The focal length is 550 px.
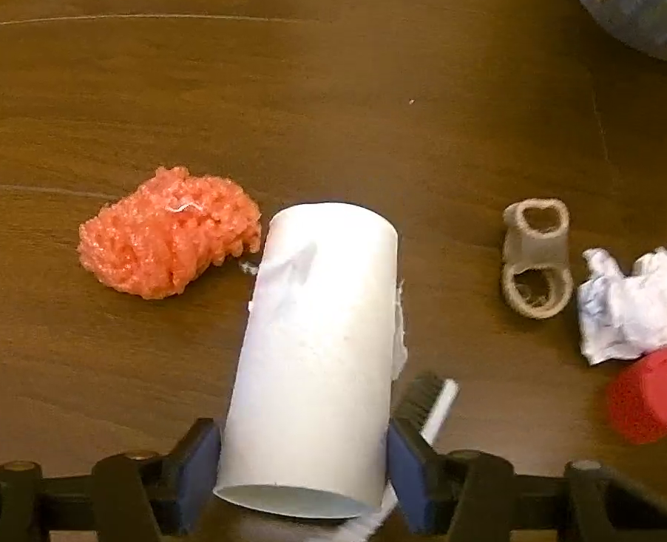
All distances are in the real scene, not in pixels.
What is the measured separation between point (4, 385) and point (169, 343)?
75mm

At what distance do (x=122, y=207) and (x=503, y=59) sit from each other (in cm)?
22.7

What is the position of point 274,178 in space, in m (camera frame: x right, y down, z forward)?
(-0.026, -0.042, 0.249)

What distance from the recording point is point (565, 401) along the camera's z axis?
0.659ft

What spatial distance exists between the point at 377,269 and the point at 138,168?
149 millimetres

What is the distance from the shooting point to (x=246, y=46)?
294mm

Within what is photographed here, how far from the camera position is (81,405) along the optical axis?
19.5cm

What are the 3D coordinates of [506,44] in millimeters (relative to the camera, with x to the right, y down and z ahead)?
(105, -137, 304)

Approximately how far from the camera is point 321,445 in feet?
0.419

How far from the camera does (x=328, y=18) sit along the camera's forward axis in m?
0.308

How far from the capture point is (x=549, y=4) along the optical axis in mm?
332

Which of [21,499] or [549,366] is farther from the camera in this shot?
[549,366]

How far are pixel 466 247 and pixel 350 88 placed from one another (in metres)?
0.107

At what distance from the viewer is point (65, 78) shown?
28.3 centimetres

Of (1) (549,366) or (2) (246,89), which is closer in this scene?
(1) (549,366)

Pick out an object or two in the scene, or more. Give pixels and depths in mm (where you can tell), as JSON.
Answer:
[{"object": "orange mesh ball", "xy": [168, 239]}, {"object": "toothbrush", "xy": [428, 399], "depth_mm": 195}, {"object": "red cap", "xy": [656, 392], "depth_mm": 168}, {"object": "white paper tube", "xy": [320, 344], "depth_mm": 139}]

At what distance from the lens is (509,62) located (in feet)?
0.971

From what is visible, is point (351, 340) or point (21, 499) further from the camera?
point (351, 340)
